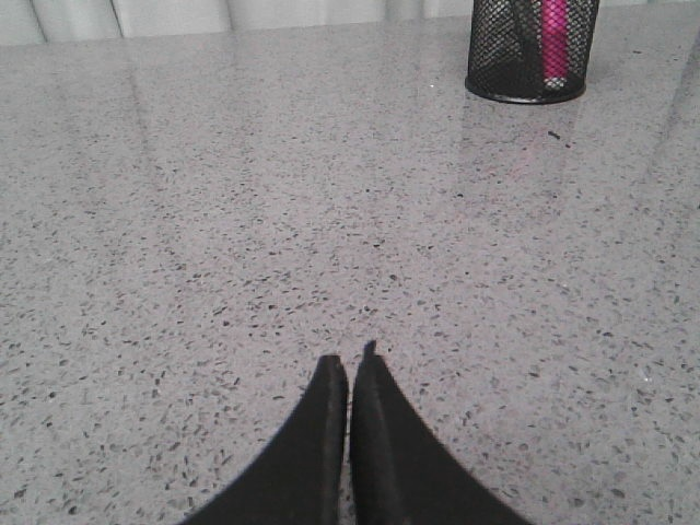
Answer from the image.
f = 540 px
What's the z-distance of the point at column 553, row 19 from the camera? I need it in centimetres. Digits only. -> 33.4
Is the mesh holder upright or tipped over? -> Upright.
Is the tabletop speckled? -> Yes, with dark specks.
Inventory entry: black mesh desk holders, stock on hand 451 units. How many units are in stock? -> 451 units.
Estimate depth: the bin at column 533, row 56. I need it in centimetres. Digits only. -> 34.7
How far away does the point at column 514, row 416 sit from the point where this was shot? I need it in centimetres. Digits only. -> 16.0
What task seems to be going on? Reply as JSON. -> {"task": "unclear; possibly approaching a black mesh holder on a speckled table"}
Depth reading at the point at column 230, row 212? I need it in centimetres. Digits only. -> 26.0
